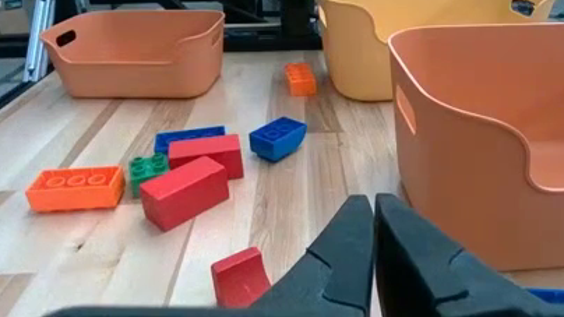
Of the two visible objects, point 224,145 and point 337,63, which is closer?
point 224,145

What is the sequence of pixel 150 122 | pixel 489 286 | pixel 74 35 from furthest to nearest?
pixel 74 35 → pixel 150 122 → pixel 489 286

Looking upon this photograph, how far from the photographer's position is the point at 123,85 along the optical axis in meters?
0.565

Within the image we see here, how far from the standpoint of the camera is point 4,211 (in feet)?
1.254

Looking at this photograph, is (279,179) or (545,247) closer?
(545,247)

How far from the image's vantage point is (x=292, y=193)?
1.239 feet

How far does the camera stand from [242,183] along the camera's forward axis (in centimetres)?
39.5

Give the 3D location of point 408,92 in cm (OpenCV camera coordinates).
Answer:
(8.1, -4.2, 28.1)

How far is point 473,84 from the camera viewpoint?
39.7 centimetres

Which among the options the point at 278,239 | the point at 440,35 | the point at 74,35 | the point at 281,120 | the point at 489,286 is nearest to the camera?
the point at 489,286

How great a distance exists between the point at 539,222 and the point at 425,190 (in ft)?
0.228

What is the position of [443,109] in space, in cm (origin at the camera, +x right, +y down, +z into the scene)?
(8.7, -2.6, 23.4)

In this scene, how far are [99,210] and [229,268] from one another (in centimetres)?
15.8

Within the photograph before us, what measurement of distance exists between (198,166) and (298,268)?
1.000ft

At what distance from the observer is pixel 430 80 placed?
0.392m

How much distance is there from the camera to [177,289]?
29.6 cm

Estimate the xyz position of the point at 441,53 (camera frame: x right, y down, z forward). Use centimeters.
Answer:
(14.2, -9.2, 38.4)

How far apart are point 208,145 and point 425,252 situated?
338 millimetres

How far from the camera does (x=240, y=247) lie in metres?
0.325

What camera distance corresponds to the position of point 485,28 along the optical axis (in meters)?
0.378

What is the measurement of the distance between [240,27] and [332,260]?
79.8cm

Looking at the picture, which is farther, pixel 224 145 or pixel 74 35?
pixel 74 35

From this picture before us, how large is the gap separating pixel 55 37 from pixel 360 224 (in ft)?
1.987
